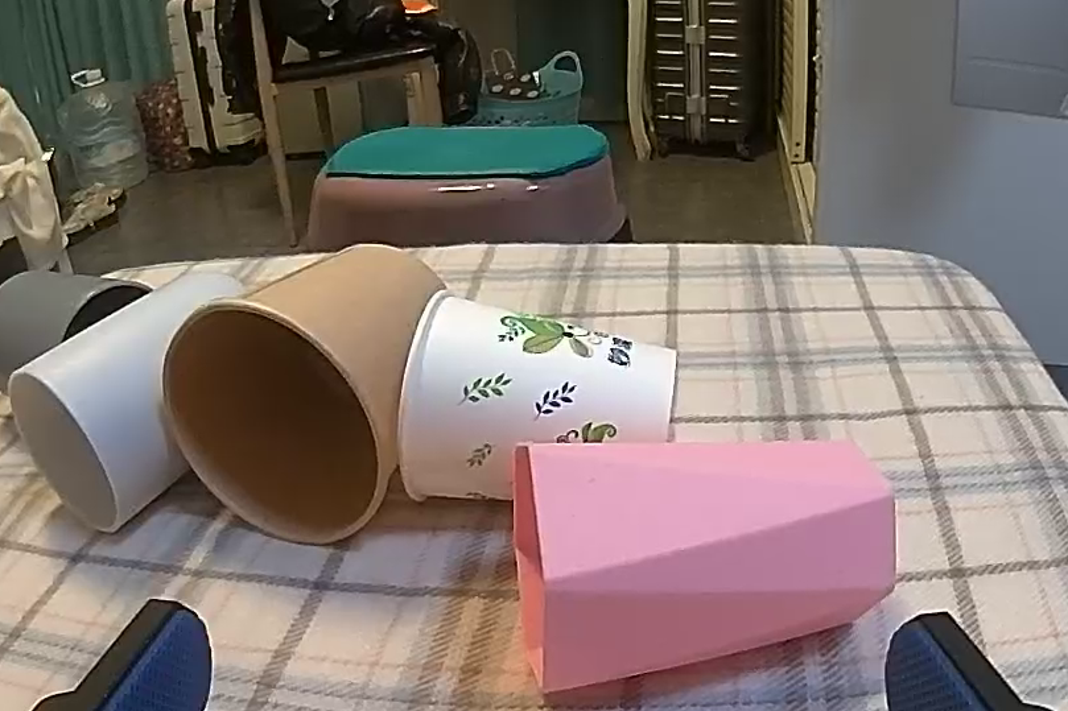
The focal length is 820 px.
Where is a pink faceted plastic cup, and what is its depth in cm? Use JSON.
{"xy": [705, 561], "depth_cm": 18.4}
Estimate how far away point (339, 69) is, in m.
1.753
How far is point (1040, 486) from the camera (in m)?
0.258
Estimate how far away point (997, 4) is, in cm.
104.2
